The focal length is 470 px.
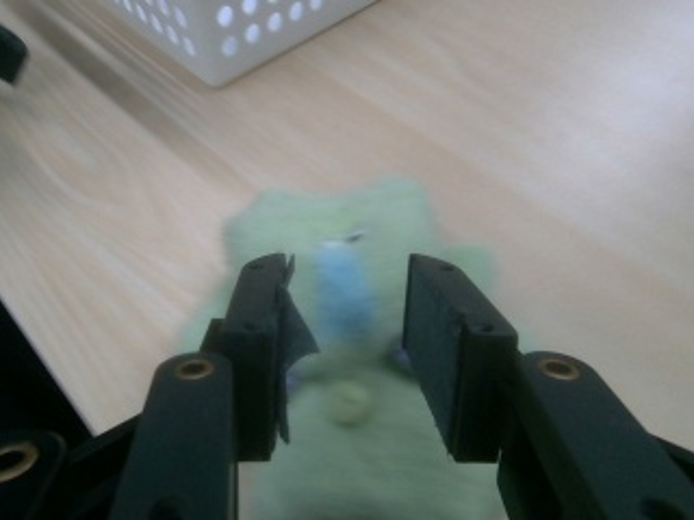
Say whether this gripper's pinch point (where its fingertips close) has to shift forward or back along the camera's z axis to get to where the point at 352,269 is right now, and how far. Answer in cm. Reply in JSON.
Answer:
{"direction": "forward", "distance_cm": 7.2}

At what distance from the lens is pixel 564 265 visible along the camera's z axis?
0.197 m

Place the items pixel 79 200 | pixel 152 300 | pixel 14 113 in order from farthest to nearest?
1. pixel 14 113
2. pixel 79 200
3. pixel 152 300

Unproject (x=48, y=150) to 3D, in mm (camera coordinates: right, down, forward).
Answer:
(-147, -54, 218)

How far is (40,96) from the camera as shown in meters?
0.239

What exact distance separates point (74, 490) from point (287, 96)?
223 mm

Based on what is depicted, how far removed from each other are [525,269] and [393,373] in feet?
0.235

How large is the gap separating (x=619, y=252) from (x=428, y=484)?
126mm

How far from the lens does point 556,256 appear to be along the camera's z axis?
0.199 metres

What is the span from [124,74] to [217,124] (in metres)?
0.070

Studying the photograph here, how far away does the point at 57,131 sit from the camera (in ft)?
0.740

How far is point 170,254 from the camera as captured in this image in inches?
7.48

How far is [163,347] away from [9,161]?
5.27 inches

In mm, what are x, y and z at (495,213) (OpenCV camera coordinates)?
(63, -20, 210)

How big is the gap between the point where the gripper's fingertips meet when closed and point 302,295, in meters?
0.069

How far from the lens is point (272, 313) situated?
7.9cm

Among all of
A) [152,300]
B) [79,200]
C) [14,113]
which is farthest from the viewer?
[14,113]

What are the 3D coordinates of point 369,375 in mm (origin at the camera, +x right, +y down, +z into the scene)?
(7, 40, 164)

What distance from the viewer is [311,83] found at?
0.253m

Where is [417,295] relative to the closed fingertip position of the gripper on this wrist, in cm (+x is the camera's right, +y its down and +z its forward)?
(1.6, 0.1, -1.3)

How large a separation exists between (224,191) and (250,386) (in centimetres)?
15.2

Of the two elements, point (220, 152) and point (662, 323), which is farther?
point (220, 152)

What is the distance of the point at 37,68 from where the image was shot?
9.91 inches

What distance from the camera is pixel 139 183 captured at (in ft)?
0.688

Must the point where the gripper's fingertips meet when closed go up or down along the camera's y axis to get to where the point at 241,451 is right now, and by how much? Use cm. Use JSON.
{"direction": "down", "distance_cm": 2.4}

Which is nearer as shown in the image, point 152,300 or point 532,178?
point 152,300

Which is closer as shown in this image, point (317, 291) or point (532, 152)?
point (317, 291)
